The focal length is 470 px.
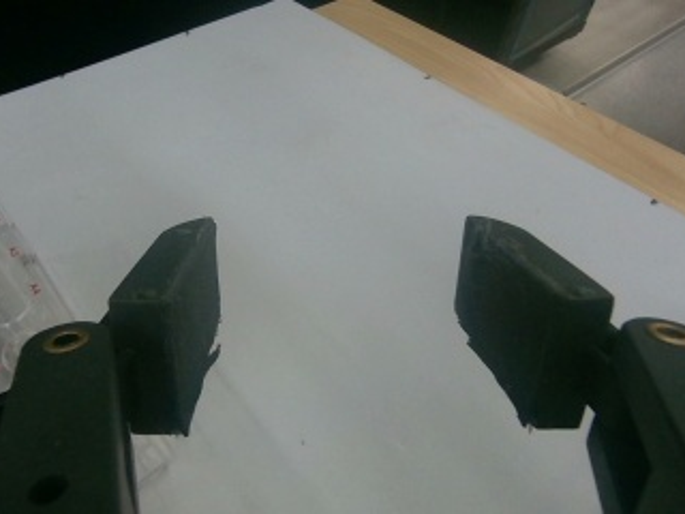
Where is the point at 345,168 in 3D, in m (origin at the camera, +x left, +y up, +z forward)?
(-0.002, 0.063, 0.331)

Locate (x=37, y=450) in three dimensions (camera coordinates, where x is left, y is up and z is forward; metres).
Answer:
(0.033, -0.021, 0.048)

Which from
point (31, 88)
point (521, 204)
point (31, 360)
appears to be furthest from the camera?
point (31, 88)

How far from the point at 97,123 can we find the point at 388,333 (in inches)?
10.80

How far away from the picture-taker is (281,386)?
228mm

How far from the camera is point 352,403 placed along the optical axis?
22.6cm

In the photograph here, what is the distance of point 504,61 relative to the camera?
1.478m

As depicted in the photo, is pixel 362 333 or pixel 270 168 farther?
pixel 270 168

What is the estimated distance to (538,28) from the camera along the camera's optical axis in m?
1.536

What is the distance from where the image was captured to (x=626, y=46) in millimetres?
1951

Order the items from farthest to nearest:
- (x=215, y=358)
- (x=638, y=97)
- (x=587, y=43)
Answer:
1. (x=587, y=43)
2. (x=638, y=97)
3. (x=215, y=358)

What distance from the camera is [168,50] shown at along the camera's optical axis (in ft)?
1.364

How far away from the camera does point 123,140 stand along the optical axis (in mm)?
334

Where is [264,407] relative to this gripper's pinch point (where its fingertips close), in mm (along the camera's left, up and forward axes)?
(37, -66, 108)

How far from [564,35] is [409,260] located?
1.793 meters

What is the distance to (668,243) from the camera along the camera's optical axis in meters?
0.307

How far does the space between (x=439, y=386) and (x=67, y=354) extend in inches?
7.86

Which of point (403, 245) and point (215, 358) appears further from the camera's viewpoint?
point (403, 245)

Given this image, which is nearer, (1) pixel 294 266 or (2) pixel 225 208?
(1) pixel 294 266

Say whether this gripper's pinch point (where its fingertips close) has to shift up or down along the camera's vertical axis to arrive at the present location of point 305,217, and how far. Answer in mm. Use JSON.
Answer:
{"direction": "up", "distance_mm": 32}

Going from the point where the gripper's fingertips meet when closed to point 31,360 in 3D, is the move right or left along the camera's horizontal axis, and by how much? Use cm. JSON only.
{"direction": "left", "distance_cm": 4.3}

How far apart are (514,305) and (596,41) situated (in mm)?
2292

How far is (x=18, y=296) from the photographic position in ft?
0.533

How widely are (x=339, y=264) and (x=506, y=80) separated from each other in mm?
294

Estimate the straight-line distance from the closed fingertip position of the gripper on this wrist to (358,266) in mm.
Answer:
166

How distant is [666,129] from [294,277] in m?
1.781

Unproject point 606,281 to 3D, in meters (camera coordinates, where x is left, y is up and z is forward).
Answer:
(-0.154, -0.014, 0.283)
